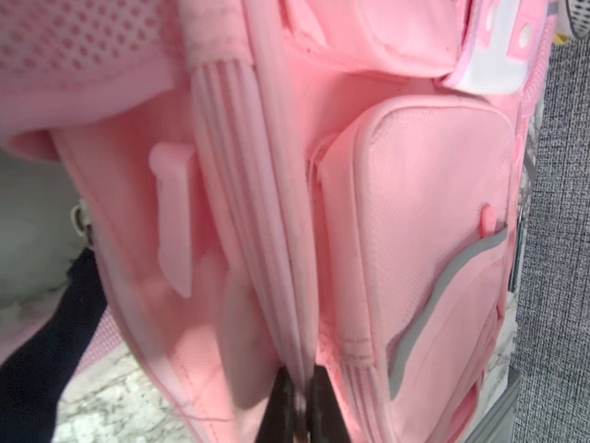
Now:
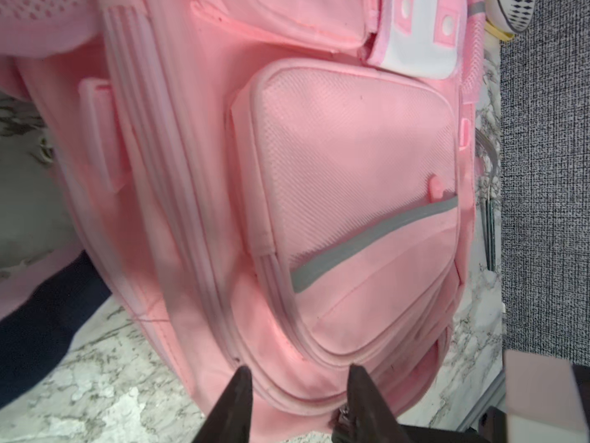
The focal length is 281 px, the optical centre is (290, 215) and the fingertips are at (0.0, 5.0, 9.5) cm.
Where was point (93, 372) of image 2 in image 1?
[95, 424]
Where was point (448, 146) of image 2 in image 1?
[504, 171]
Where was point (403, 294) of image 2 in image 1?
[461, 350]
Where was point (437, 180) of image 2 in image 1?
[490, 210]
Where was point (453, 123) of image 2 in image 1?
[511, 144]
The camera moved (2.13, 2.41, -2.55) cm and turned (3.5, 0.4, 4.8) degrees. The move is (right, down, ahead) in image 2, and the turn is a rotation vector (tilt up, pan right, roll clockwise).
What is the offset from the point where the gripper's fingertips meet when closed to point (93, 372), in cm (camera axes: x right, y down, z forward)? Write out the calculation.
Match in image 1: (95, 424)
Lens distortion: small
With the camera's turn undone = (95, 424) rotated by (-3.5, -0.4, -4.8) degrees = (102, 470)
Shift in y = 470 - 372 = 98 px
Pixels from centre = 470 - 215 = 255 px
Depth = (focal length * move down - pixels from centre * move ahead) / shift = (281 * 2.41 - 255 * (-2.55)) / 98 = (677.21 - (-650.25)) / 98 = 1327.46 / 98 = 13.5 cm
Right of the camera: about -9.5 cm
Down from the camera: about 7.0 cm
From the fingertips = (right, down, depth) - fingertips = (-9.5, 7.0, 13.5) - (0.0, 5.0, 9.5) = (-9.5, 2.0, 4.0) cm
Between the fingers? no
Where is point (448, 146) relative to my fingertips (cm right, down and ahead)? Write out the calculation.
Match in image 1: (504, 171)
Lens distortion: small
With the camera's turn undone = (504, 171) rotated by (-3.5, -0.4, -4.8) degrees = (495, 171)
Shift in x = 495 - 448 = 47 px
Pixels from centre = 495 - 290 = 205 px
Depth = (focal length * move right - pixels from centre * move ahead) / shift = (281 * 2.13 - 205 * (-2.55)) / 47 = (598.53 - (-522.75)) / 47 = 1121.28 / 47 = 23.9 cm
Right of the camera: about 13.4 cm
Down from the camera: about -5.5 cm
From the fingertips = (right, down, depth) - fingertips = (13.4, -5.5, 23.9) - (0.0, 5.0, 9.5) = (13.4, -10.5, 14.4) cm
Between the fingers? no
